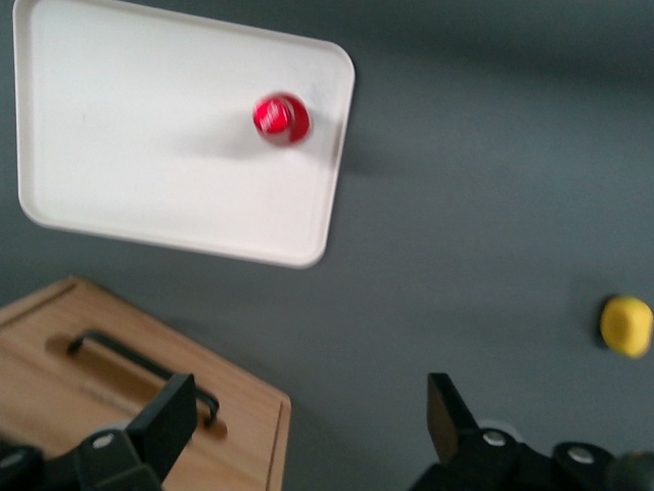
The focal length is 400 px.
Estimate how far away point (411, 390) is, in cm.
57.2
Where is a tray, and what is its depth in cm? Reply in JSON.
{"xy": [141, 148], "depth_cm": 47.5}
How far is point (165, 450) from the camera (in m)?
0.11
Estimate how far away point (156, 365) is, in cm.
41.2
